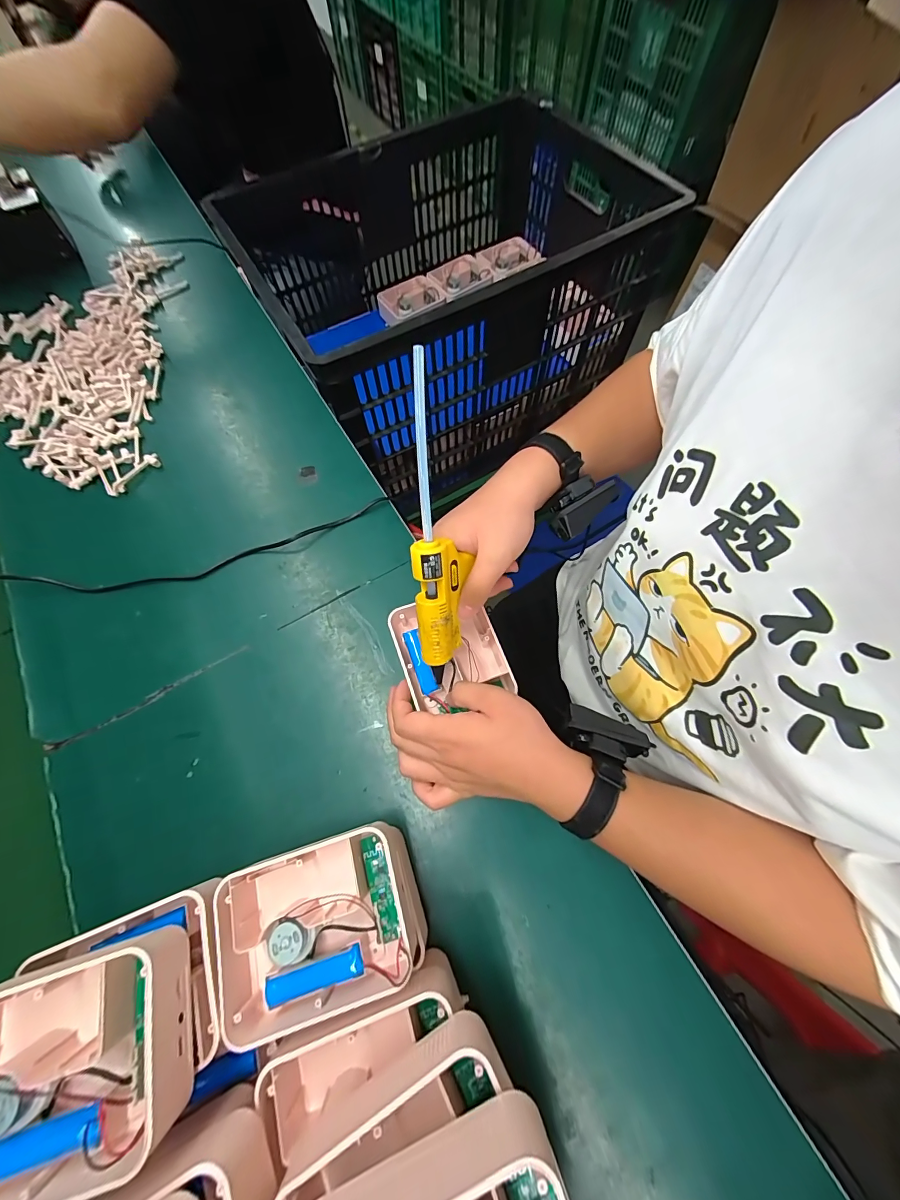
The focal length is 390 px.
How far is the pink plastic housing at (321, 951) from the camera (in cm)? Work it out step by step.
Opposite edges: (217, 972), (421, 902)
Real size ≈ 16.0 cm
Size in pixels = sqrt((421 - 217)^2 + (972 - 902)^2) = 216 px
Depth = focal length * real size / size in pixels = 390 * 16.0 / 216 = 28.9 cm
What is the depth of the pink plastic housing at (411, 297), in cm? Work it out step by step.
Opposite edges: (379, 312), (439, 286)
Real size ≈ 14.8 cm
Size in pixels = sqrt((439 - 379)^2 + (312 - 286)^2) = 65 px
Depth = focal length * real size / size in pixels = 390 * 14.8 / 65 = 88.8 cm
